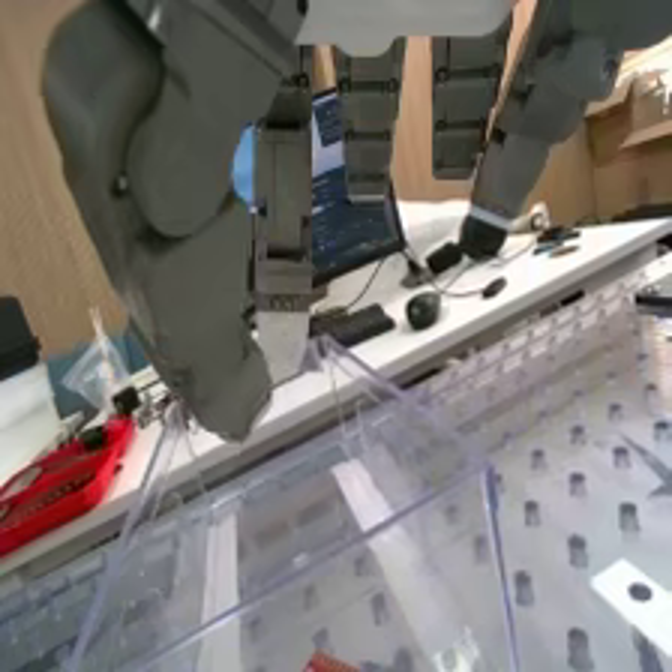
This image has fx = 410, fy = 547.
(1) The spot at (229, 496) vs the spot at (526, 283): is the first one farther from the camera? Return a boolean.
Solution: False
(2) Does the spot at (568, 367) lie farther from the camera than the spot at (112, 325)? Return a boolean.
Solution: False
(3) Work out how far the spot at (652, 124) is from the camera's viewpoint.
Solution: 277.4 cm.
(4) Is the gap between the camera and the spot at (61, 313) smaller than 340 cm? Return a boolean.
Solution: True
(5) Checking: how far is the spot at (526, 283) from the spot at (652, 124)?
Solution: 289.3 cm.
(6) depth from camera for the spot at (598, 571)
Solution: 14.4 cm.
